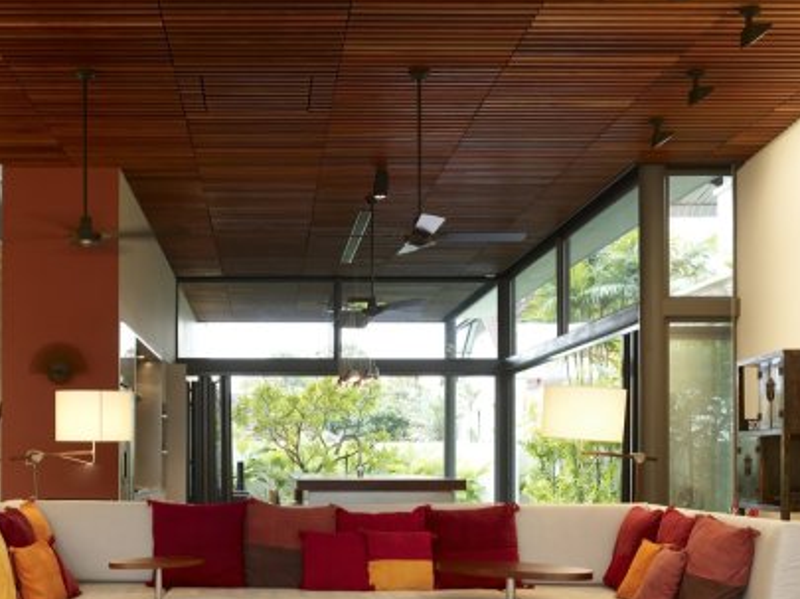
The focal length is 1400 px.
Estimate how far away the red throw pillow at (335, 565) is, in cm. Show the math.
Endpoints: (301, 562), (368, 562)
Physical span: about 32.3 cm
Span in pixels = 368 - 301 = 67 px
Depth = focal length * physical span / span in pixels = 1400 * 32.3 / 67 = 674.9 cm
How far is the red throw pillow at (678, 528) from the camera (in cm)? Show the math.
Endpoints: (680, 510), (668, 546)
Physical span: about 17.6 cm
Span in pixels = sqrt((680 - 668)^2 + (546 - 510)^2) = 38 px
Depth = focal length * physical span / span in pixels = 1400 * 17.6 / 38 = 648.4 cm
